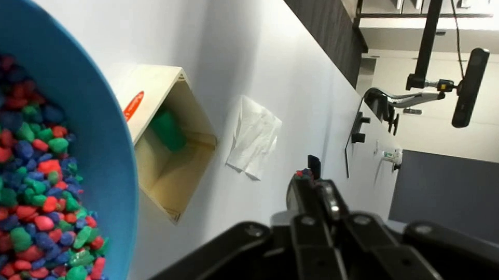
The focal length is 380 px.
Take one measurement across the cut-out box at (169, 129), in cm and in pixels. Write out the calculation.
True span ≈ 16.7 cm
Opposite edges: (153, 65), (188, 202)
Span in pixels = √((188 − 153)² + (202 − 65)²) = 141 px
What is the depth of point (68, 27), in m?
0.351
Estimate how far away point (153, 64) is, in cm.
42.8
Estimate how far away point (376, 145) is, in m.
2.015
